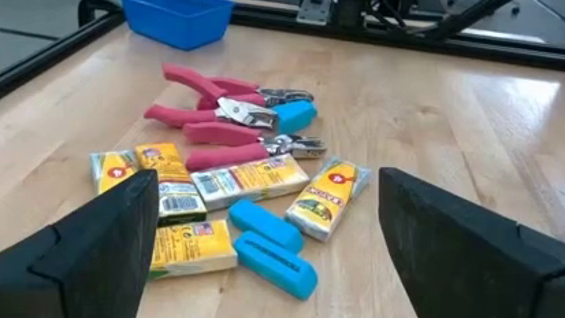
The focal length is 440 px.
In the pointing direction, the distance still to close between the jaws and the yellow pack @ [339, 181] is 220 millimetres.
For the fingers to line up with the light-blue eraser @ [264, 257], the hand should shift 16 millimetres to the right.
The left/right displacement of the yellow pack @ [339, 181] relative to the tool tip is 83 millimetres to the right.
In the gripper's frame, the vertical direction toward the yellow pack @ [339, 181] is down.
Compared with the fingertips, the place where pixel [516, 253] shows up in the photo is lower.
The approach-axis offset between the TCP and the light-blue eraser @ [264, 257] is 140 millimetres.
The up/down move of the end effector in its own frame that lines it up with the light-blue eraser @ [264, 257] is 134 millimetres down.
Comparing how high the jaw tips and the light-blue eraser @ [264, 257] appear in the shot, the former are higher.
